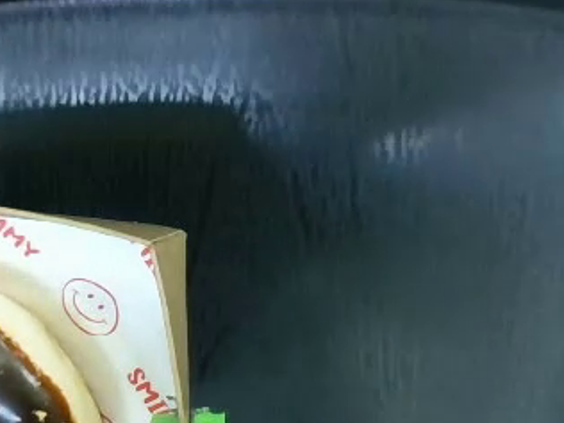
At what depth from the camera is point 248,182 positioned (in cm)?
20.3

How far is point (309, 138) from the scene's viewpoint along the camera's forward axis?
7.82 inches

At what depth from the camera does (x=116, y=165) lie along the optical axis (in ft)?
0.662

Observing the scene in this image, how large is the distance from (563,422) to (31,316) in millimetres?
202

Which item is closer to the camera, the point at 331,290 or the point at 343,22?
the point at 343,22

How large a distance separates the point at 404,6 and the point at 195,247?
101 mm

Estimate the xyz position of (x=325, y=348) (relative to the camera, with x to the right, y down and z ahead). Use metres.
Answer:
(0.016, 0.047, 0.222)

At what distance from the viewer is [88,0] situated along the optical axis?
185mm

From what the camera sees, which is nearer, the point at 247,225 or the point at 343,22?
the point at 343,22

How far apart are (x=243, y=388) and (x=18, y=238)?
112mm

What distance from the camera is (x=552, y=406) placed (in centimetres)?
23.1

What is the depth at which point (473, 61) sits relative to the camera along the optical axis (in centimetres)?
19.1

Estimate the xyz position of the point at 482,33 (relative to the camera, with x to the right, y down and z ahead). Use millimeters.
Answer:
(62, -55, 188)

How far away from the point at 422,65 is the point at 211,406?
0.140 metres

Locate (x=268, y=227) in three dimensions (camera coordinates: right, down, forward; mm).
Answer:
(-4, 5, 208)

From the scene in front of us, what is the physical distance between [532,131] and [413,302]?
0.227 ft

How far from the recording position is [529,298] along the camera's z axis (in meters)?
0.216

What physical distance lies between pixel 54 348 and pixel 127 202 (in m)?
0.067

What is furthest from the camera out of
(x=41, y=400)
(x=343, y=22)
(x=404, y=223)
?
(x=404, y=223)

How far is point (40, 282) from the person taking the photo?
0.149m

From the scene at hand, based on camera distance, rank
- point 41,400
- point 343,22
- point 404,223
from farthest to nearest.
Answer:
point 404,223
point 343,22
point 41,400

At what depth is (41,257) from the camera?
0.147 m
